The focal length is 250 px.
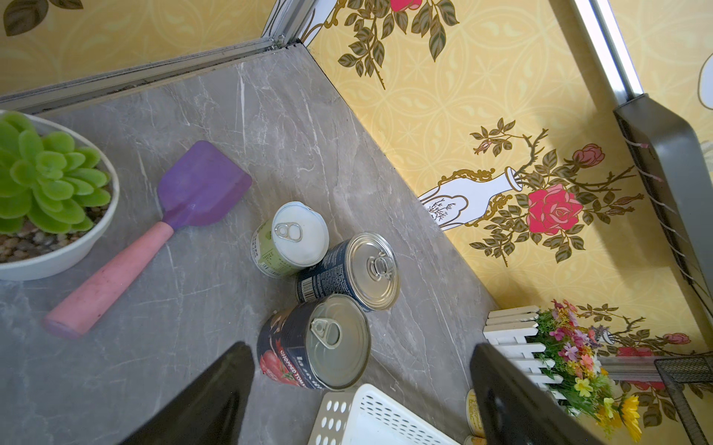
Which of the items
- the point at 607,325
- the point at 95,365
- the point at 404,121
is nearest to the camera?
the point at 95,365

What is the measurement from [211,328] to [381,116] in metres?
0.508

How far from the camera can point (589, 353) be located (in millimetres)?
509

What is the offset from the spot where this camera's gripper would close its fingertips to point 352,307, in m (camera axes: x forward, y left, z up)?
(0.154, 0.006, -0.036)

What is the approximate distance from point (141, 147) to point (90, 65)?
0.121m

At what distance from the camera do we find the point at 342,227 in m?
0.427

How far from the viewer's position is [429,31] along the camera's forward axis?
46.2cm

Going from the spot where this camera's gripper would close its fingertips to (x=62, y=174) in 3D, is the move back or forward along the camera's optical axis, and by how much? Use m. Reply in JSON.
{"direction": "forward", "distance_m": 0.046}

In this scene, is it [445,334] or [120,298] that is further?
[445,334]

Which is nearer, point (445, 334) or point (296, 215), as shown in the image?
point (296, 215)

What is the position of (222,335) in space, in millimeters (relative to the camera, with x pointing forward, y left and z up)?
(259, 142, -117)

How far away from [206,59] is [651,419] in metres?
1.229

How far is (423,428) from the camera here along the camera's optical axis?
31.1 centimetres

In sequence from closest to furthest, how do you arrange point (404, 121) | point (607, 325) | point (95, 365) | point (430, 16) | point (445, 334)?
point (95, 365), point (430, 16), point (445, 334), point (404, 121), point (607, 325)

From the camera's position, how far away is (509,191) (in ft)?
1.897

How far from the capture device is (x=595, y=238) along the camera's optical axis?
0.568 m

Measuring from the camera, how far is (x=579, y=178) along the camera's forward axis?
509mm

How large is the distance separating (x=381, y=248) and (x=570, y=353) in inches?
20.20

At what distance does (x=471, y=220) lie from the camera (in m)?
0.658

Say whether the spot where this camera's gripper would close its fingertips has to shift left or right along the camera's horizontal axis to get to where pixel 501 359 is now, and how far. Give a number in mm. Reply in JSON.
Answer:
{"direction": "right", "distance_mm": 47}

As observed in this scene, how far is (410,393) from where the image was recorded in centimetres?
39.8

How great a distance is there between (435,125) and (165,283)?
53.6 centimetres

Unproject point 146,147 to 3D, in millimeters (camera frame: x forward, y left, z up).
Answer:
(271, 231, 69)

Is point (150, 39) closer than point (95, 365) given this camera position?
No

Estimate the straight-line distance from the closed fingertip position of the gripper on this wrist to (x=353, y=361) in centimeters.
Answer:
15.3

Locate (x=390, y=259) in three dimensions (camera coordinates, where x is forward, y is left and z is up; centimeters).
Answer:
(31.3, -4.0, -5.1)
